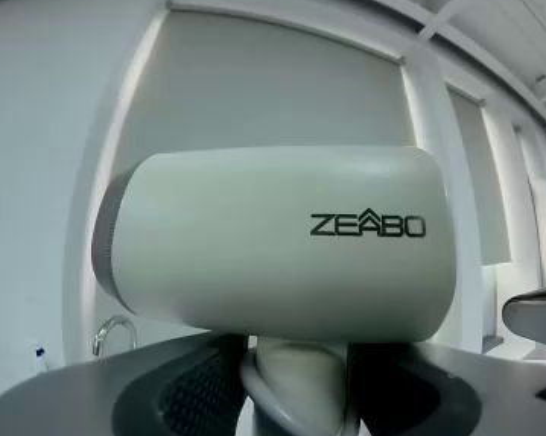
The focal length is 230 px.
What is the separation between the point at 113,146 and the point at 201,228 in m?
0.96

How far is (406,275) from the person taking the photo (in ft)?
0.18

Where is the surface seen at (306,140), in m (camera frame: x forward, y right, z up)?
(0.968, 0.143, 0.341)

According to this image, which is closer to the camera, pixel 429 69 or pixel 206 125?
pixel 206 125

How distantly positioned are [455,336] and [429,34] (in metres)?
1.91

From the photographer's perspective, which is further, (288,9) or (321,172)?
(288,9)

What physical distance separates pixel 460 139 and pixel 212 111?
54.06 inches

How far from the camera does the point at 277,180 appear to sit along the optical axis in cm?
6.7

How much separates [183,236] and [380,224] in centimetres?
5.8

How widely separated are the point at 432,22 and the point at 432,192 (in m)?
1.90

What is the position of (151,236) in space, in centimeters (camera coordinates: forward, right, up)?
(7.0, -3.9, -0.6)

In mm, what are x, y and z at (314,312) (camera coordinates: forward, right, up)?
(62, 11, -27)

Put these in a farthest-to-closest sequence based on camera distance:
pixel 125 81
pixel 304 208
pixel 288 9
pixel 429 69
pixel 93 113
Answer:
pixel 429 69 > pixel 288 9 > pixel 125 81 > pixel 93 113 > pixel 304 208

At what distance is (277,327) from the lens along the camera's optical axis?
6.7cm

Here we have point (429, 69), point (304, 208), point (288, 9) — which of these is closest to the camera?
point (304, 208)

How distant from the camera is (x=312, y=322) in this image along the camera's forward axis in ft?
0.21

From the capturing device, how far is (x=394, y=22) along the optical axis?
1.11m

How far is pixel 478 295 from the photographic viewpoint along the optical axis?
0.90 meters

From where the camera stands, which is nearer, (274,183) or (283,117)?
(274,183)

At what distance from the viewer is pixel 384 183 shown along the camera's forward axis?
62 mm

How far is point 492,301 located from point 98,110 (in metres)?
2.69

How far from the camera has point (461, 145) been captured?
1.07m

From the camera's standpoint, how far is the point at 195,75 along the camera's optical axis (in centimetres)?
90.1
